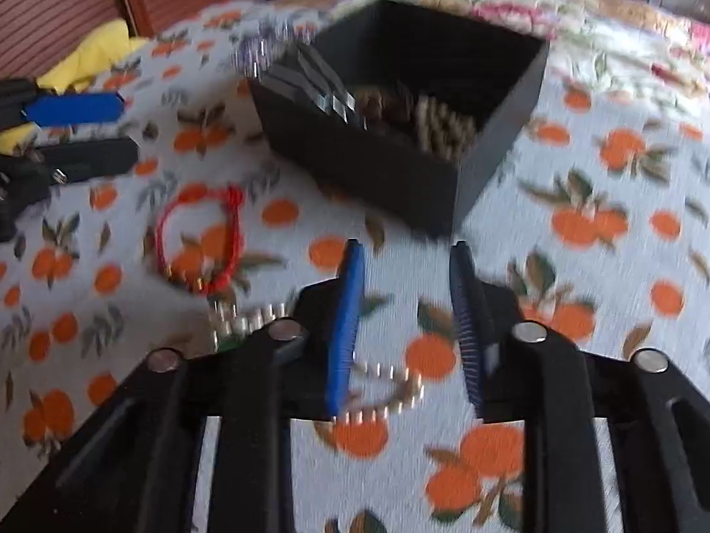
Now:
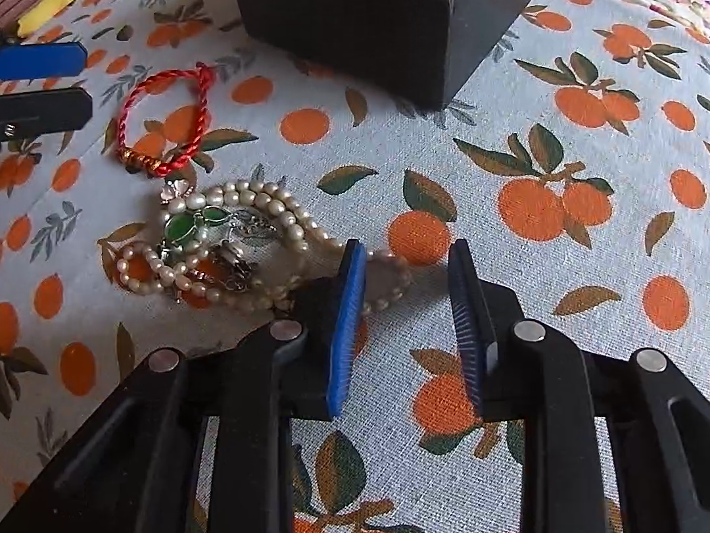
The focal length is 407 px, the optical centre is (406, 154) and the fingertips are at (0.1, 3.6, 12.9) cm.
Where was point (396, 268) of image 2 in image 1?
[412, 382]
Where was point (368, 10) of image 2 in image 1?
[385, 160]
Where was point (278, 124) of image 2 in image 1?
[306, 250]
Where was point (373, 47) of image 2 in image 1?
[390, 188]
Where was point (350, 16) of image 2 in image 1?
[368, 161]
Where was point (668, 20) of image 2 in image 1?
[663, 114]
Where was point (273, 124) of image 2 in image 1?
[302, 250]
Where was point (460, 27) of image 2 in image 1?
[467, 177]
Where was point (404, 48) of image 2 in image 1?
[418, 193]
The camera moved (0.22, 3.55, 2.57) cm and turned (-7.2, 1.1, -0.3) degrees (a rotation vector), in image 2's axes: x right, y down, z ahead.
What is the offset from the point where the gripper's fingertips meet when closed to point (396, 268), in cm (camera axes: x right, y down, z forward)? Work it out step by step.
Match in image 1: (412, 382)
Lens distortion: too large to triangulate
Depth by eye ≈ 12.9 cm
Right of the camera = (x - centre x) × depth / focal length = (396 - 406) × 12.9 / 407 = -0.3 cm
Down from the camera = (y - centre y) × depth / focal length = (268 - 154) × 12.9 / 407 = 3.6 cm
Offset = (right, down, depth) - fingertips = (-0.3, 3.6, 12.9) - (0.1, 3.6, 12.9) = (-0.4, 0.0, 0.0) cm
Between the fingers? yes
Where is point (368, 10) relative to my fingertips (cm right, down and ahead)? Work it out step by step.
Match in image 1: (385, 160)
Lens distortion: small
Without the rotation = (385, 160) rotated by (7.2, -1.1, 0.3) degrees = (377, 109)
Disparity in y = 109 - 10 = 99 px
Pixels from centre = 109 - 154 = -45 px
Depth = (focal length × move down - pixels from centre × move ahead) / disparity = (407 × 3.55 - (-45) × 2.57) / 99 = (1444.85 - (-115.65)) / 99 = 1560.5 / 99 = 15.8 cm
Right of the camera ≈ -1.6 cm
Down from the camera ≈ -5.9 cm
Offset = (right, down, depth) - fingertips = (-1.6, -5.9, 15.8) - (0.1, 3.6, 12.9) = (-1.7, -9.5, 2.9) cm
Between the fingers? no
